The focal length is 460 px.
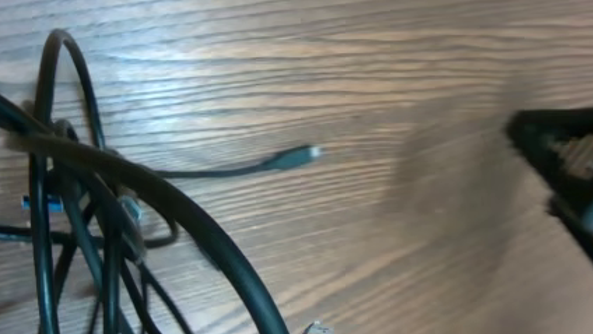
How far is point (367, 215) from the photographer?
0.334m

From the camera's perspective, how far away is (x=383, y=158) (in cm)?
33.8

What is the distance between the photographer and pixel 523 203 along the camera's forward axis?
409 millimetres

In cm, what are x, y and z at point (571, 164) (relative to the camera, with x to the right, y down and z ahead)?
(13.6, -0.1, 22.3)

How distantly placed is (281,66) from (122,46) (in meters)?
0.097

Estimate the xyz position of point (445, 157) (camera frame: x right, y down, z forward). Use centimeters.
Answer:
(11.9, -0.8, 36.4)

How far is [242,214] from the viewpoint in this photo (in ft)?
0.961

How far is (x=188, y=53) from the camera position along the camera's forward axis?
10.73 inches

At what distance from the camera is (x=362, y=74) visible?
0.326 metres

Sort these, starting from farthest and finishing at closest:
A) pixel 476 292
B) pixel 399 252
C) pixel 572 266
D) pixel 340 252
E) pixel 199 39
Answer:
pixel 572 266
pixel 476 292
pixel 399 252
pixel 340 252
pixel 199 39

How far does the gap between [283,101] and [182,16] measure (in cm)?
7.9

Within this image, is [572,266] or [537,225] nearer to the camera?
[537,225]

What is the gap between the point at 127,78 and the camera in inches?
10.20

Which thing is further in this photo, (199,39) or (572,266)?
(572,266)

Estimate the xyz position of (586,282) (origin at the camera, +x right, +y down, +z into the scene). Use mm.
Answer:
(302, 121, 459)

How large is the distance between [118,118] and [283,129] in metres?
0.101

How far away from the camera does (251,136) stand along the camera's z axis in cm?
29.2

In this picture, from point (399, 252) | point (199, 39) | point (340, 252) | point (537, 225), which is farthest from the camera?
point (537, 225)

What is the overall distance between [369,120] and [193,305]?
175mm

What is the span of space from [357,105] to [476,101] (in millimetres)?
116

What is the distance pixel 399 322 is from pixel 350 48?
21.3 centimetres

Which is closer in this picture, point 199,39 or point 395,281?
point 199,39

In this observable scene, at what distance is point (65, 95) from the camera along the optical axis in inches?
9.68
